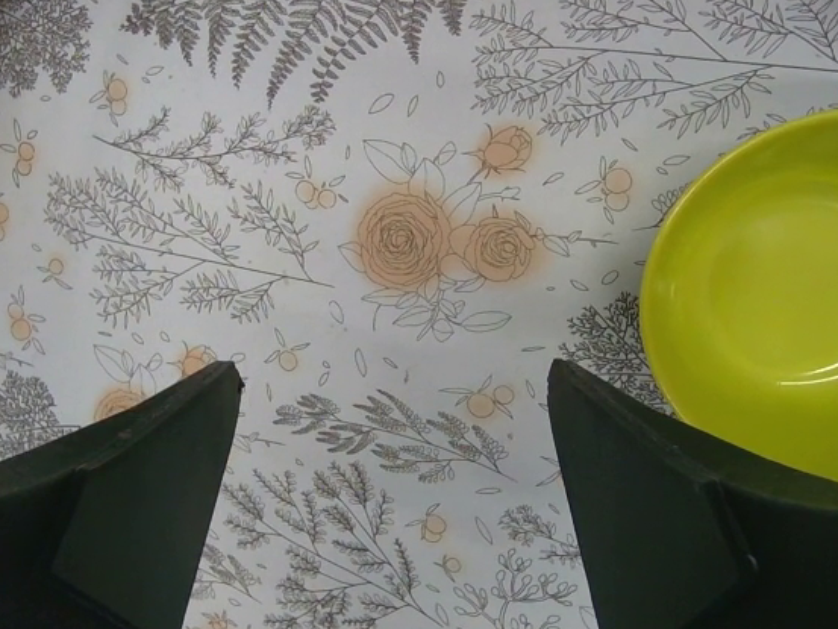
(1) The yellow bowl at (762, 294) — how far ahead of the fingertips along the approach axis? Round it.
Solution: 6 centimeters
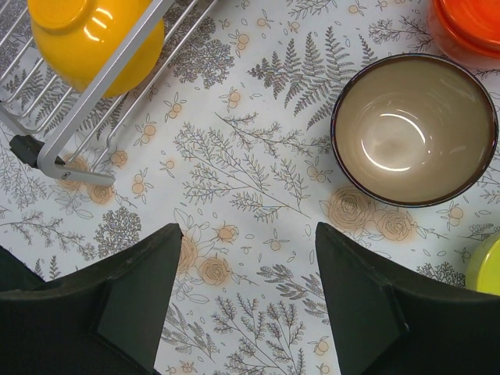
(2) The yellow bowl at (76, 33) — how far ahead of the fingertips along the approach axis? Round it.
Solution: 16 centimeters
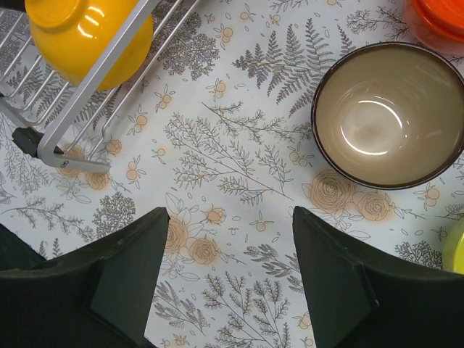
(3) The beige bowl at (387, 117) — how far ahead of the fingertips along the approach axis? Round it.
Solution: 13 centimeters
